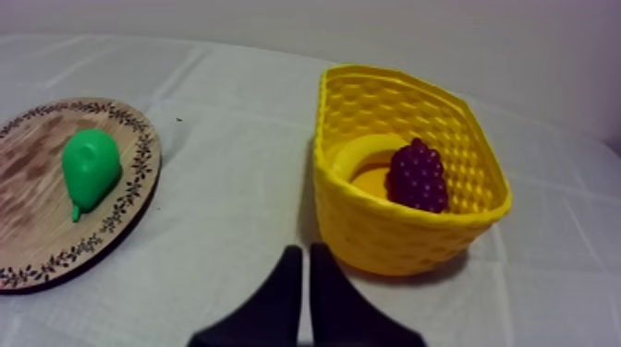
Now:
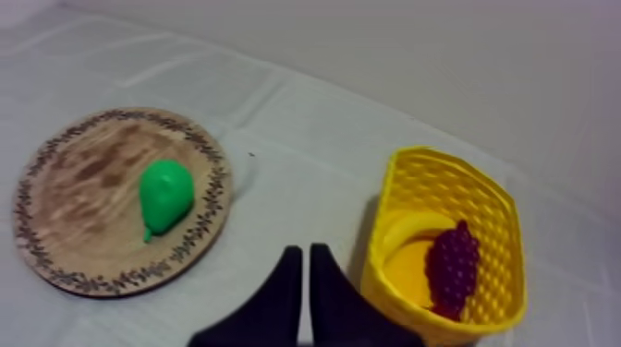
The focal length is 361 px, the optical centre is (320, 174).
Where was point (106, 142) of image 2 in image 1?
[30, 138]
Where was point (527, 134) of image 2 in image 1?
[464, 58]
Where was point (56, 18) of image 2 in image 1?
out of view
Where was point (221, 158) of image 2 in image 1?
[146, 126]
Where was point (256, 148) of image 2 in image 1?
[182, 113]
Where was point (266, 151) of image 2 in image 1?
[193, 114]
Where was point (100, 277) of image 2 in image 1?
[28, 267]
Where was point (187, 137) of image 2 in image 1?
[110, 116]
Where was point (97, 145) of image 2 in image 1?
[21, 143]
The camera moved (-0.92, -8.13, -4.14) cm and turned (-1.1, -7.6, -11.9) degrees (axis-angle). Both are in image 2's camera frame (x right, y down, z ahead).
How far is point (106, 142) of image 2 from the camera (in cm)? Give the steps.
Same point in image 1: (30, 138)
Lens distortion: too large to triangulate
Depth by eye ≈ 44.4 cm
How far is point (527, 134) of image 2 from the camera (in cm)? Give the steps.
Same point in image 1: (464, 58)
Lens distortion: too large to triangulate
Depth by eye ≈ 59.1 cm
